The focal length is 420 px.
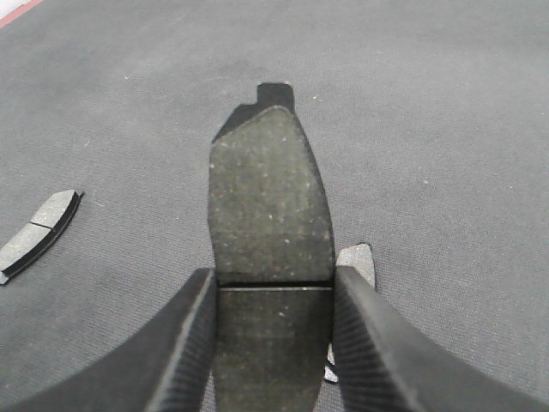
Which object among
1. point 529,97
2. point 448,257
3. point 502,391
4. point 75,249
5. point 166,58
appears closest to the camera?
point 502,391

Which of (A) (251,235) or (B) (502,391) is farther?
(A) (251,235)

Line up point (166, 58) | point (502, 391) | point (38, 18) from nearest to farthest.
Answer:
point (502, 391)
point (166, 58)
point (38, 18)

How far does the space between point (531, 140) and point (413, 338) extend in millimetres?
418

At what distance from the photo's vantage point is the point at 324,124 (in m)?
0.479

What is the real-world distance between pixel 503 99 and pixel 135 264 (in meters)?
0.421

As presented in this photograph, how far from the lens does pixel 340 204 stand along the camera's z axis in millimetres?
399

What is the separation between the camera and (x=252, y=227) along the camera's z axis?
11.8 centimetres

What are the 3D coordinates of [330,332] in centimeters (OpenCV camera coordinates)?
(1.7, 4.1, 12.3)

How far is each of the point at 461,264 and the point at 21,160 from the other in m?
0.489

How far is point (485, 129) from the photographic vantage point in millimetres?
441

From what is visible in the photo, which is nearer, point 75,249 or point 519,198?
point 519,198

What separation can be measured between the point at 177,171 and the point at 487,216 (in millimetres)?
306

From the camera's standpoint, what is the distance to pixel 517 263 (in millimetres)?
336

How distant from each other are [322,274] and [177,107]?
1.511ft

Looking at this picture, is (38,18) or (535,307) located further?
(38,18)

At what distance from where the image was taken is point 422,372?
69 mm

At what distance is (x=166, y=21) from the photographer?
0.716 metres

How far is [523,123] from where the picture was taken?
0.440 meters

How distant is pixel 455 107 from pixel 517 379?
0.291 m

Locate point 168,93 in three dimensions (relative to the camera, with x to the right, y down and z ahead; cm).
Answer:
(-13.8, -13.0, 56.5)

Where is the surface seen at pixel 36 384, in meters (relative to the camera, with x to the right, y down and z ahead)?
(-0.179, 0.146, 0.324)

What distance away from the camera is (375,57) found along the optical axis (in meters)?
0.559
